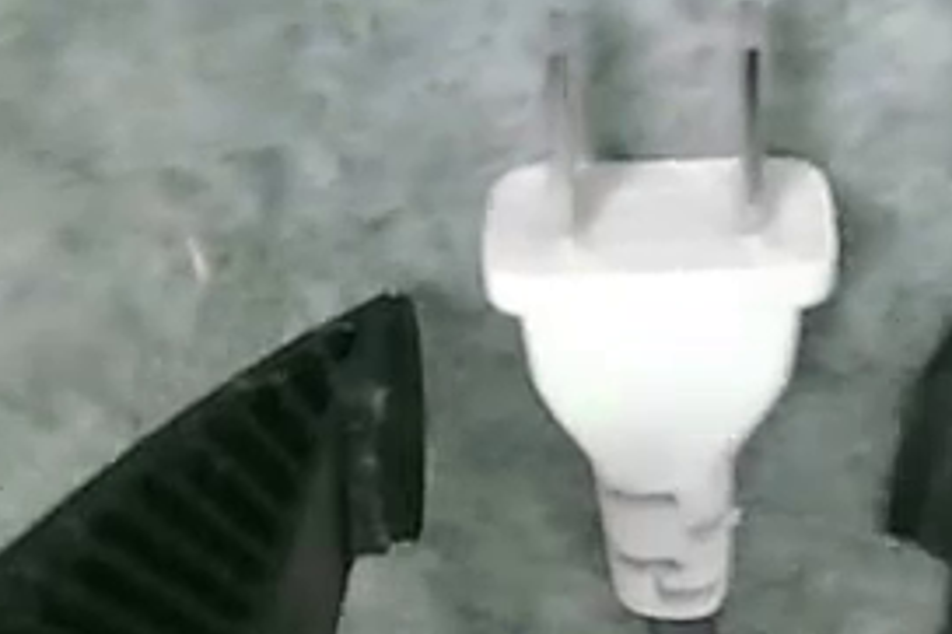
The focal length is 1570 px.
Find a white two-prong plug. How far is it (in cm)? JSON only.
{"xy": [659, 281], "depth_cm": 10.9}
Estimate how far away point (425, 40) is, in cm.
11.3
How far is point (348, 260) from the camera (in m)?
0.122
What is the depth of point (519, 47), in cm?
11.3
